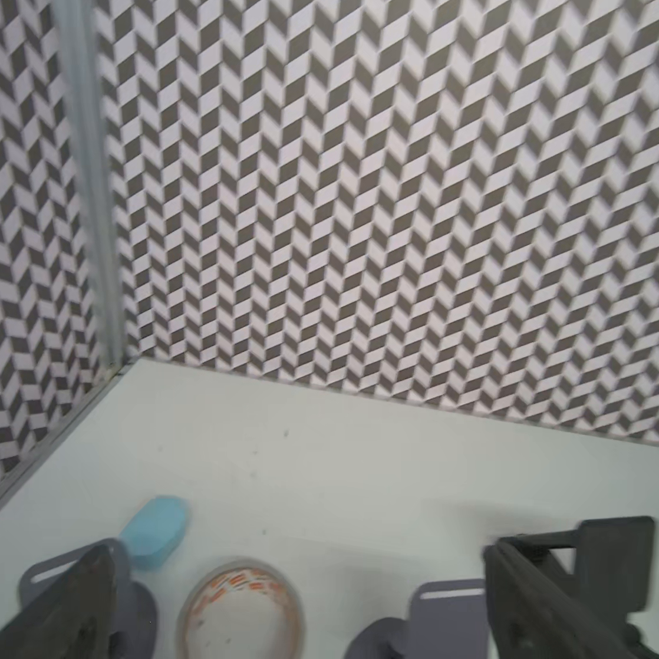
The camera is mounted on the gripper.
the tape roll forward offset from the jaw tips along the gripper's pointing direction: 126 mm.
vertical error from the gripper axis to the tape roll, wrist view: 233 mm down.
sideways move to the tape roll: 40 mm left.
